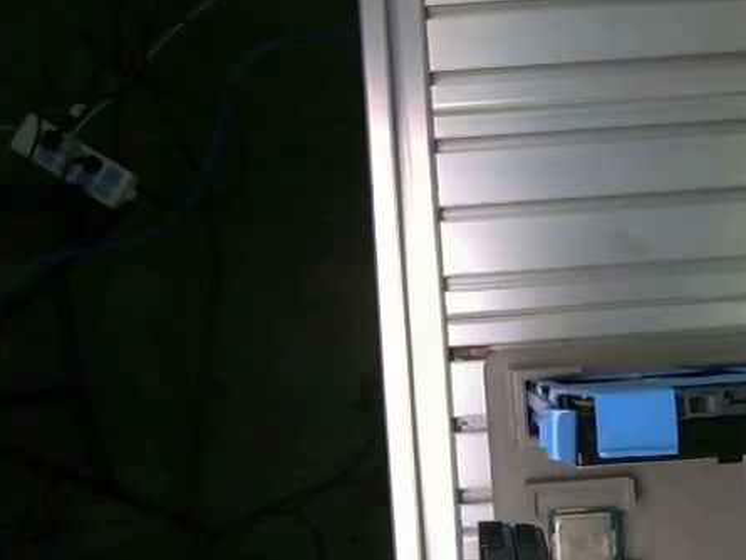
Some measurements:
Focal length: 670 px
> How far should the jaws open to grab the power strip seen at (37,141)?
7.1 cm
> How much length does the power strip seen at (37,141) have?
23.0 cm
> Which has the lower depth value, the processor chip seen at (585,535) or the power strip seen at (37,141)?
The processor chip
